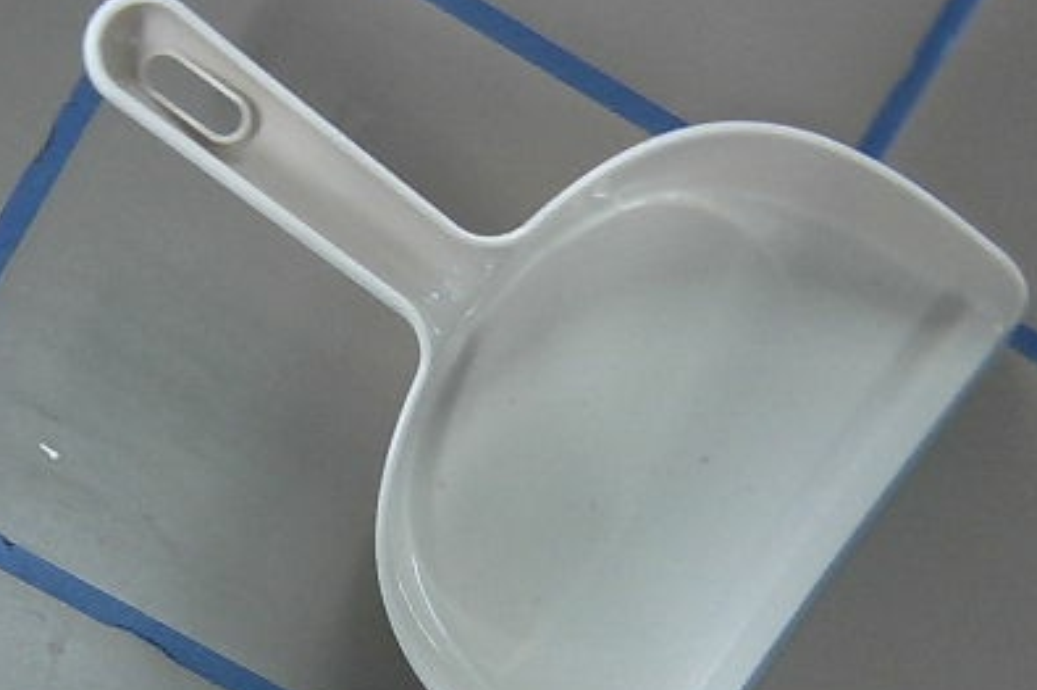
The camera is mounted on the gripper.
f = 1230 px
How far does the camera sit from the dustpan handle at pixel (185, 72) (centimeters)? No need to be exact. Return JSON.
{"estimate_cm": 40}

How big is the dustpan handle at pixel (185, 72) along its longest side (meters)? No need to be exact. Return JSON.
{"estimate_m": 0.14}

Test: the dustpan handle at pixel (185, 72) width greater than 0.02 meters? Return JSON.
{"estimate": true}

